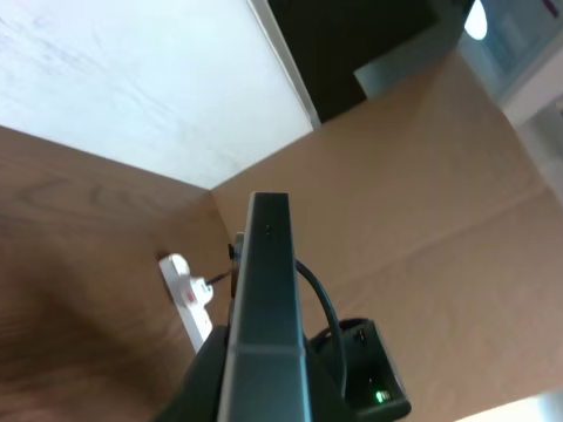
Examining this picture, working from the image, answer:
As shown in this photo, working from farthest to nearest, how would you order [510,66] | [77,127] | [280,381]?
[510,66], [77,127], [280,381]

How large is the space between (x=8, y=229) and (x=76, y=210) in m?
0.13

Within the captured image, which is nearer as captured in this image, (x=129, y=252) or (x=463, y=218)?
(x=129, y=252)

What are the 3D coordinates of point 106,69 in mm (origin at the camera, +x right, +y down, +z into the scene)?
(-228, -184, 480)

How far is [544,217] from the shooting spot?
873 millimetres

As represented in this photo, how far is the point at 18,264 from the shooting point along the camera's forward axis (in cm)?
40.5

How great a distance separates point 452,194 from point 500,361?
0.39 meters

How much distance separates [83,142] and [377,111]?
2.333ft

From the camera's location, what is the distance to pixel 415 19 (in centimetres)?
85.1

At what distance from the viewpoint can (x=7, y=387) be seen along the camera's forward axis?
1.095 ft

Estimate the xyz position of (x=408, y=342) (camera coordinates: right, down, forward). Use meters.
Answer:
(0.302, 0.315, 0.926)

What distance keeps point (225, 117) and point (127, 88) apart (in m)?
0.25

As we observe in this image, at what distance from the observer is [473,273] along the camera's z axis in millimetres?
903

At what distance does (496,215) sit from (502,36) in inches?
97.61

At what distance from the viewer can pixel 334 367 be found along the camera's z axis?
0.26 m

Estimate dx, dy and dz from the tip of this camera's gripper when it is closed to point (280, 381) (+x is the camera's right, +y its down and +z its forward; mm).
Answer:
(7, -5, -31)

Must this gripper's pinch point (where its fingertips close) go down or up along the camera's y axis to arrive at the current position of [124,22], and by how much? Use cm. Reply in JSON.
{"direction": "up", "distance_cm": 25.1}

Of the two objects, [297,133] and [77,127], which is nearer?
[77,127]

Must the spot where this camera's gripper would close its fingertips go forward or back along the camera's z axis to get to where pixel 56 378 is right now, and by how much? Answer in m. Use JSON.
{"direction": "forward", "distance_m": 0.291}

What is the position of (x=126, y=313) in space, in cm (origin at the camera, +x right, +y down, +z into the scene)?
(-22.6, 14.9, 53.7)

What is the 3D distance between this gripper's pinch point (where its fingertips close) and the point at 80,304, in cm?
45.3

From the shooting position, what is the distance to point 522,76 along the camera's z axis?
2.23 m

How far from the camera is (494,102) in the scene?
3.041ft

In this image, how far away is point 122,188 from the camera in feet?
2.27

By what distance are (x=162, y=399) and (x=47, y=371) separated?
189 millimetres

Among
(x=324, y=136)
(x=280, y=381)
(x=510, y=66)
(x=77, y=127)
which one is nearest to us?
(x=280, y=381)
